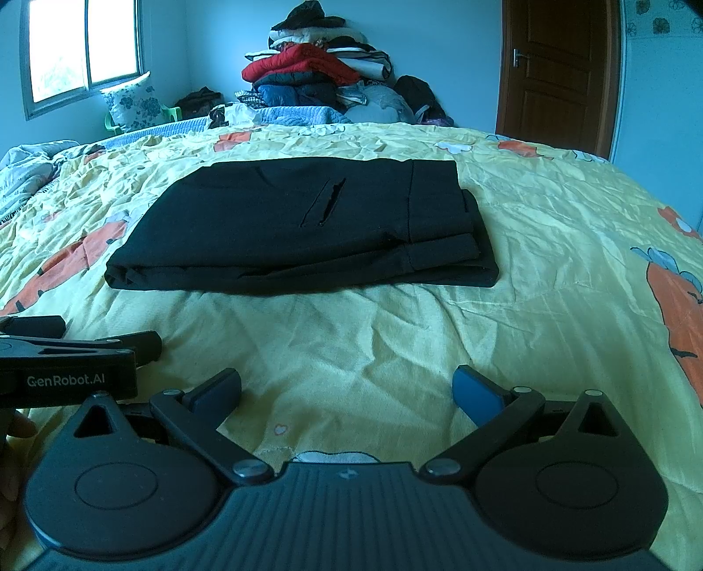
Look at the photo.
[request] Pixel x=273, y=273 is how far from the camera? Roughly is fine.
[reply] 8 in
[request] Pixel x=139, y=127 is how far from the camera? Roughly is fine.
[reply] 67 in
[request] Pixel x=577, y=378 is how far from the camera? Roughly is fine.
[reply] 5 in
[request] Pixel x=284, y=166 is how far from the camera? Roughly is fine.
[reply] 12 in
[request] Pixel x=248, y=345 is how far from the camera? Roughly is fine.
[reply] 7 in
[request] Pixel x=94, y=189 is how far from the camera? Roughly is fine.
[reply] 18 in
